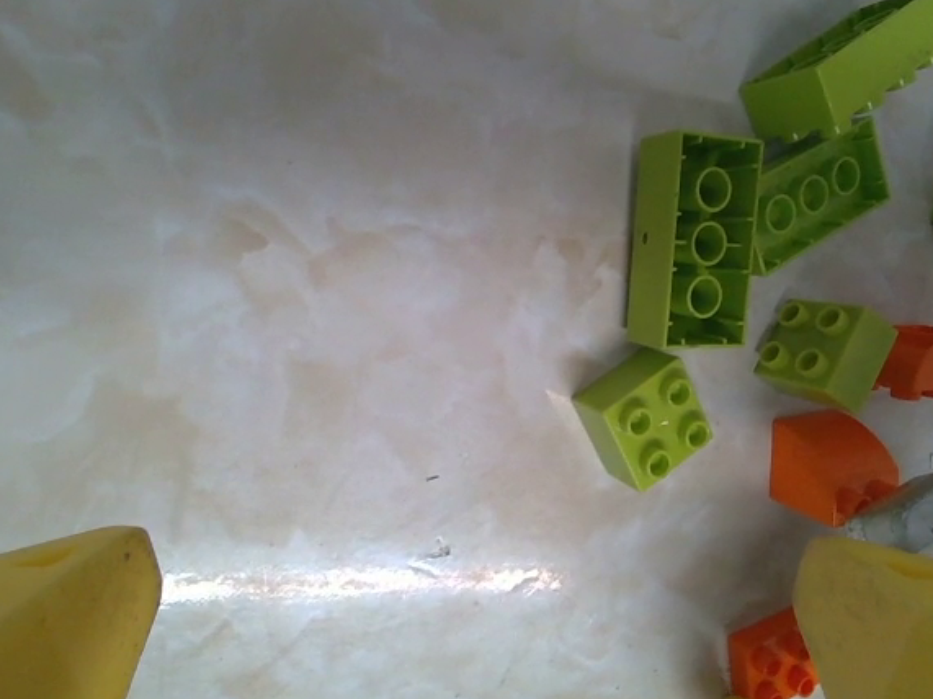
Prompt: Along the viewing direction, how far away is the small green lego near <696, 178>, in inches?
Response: 7.4 in.

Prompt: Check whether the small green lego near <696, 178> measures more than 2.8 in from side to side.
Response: No.

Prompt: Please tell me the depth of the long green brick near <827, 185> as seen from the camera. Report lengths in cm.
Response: 21.8 cm.

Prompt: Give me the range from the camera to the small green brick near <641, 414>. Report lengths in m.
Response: 0.194 m.

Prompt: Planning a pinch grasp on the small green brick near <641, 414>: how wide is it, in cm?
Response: 3.7 cm.

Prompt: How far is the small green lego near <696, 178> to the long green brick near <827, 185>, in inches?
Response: 2.5 in.

